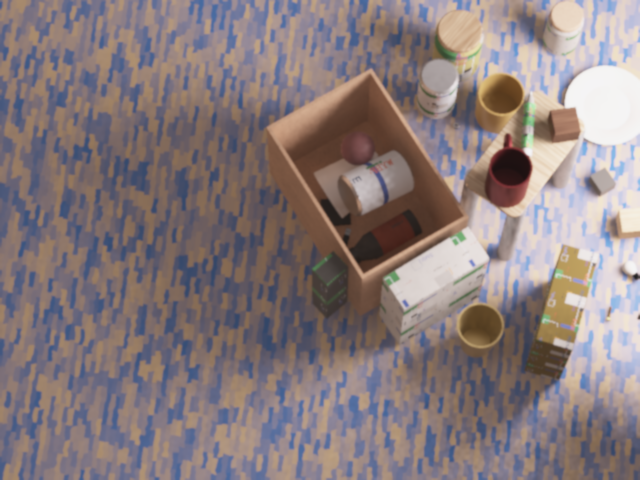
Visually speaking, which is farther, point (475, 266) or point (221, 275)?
point (221, 275)

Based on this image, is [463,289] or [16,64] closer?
[463,289]

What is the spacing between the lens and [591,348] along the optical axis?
11.586 ft

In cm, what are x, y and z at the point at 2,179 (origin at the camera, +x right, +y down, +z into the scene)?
(-54.7, -10.4, 362.4)

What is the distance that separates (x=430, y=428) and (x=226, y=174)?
0.565 m

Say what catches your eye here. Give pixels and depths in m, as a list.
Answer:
- can (437, 88): 3.543 m
- jar (563, 28): 3.586 m

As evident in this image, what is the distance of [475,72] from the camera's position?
368.4 centimetres

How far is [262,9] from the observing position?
3.721 m

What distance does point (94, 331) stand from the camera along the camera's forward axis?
3541 millimetres

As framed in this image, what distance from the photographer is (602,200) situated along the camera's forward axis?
361.1cm

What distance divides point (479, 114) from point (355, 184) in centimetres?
31.2

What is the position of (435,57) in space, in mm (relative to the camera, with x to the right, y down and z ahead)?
(199, -315, 3630)

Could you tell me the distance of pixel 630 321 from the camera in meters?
3.546

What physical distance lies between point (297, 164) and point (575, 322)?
0.593m

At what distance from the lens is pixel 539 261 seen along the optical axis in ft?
11.739

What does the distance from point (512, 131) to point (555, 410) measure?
479mm

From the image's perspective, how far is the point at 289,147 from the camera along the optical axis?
11.650 feet
